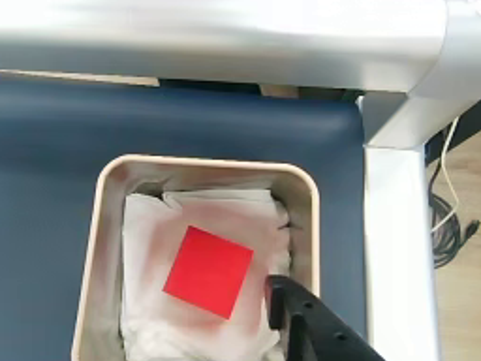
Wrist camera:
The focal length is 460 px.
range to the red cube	17.9 cm
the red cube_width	2.7 cm
